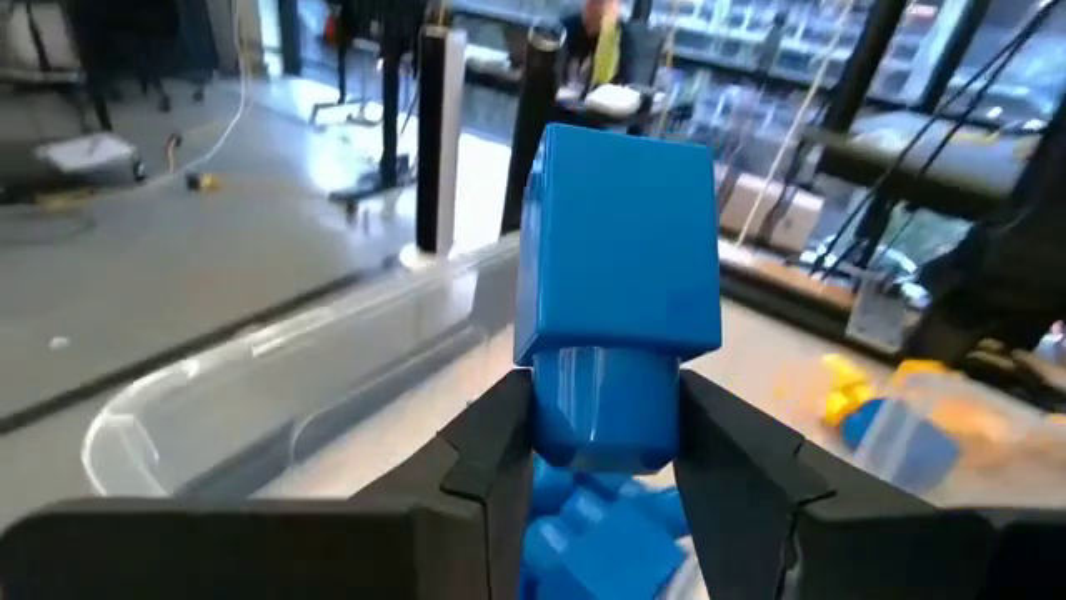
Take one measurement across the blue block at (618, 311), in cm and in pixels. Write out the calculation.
Real span ≈ 5.9 cm
Endpoints: (610, 469), (629, 136)
Apparent span = √((629 − 610)² + (469 − 136)²) = 334 px
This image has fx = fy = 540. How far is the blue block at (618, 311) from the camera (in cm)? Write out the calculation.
Depth = focal length × real span ÷ apparent span = 540 × 5.9 ÷ 334 = 9.5 cm
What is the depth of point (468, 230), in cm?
261.8
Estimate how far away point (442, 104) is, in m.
1.968
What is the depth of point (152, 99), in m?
3.660
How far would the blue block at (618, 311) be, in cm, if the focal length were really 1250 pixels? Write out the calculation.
Depth = focal length × real span ÷ apparent span = 1250 × 5.9 ÷ 334 = 22.1 cm
